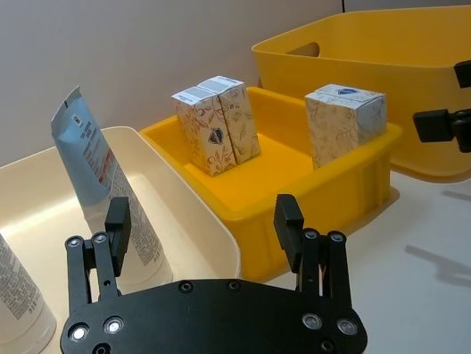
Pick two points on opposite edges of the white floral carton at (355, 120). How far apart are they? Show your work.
Real size ≈ 6.6 cm
Edge pixels: (309, 127), (385, 117)
Size in the image = √((385 - 309)² + (127 - 117)²) = 77 px
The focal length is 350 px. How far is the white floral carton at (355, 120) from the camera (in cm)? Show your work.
Distance = focal length × real size / size in the image = 350 × 6.6 / 77 = 30.0 cm
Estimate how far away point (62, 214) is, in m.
0.454
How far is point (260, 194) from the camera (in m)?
0.382
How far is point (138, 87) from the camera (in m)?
0.483
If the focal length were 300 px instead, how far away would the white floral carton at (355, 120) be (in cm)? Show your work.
Distance = focal length × real size / size in the image = 300 × 6.6 / 77 = 25.7 cm
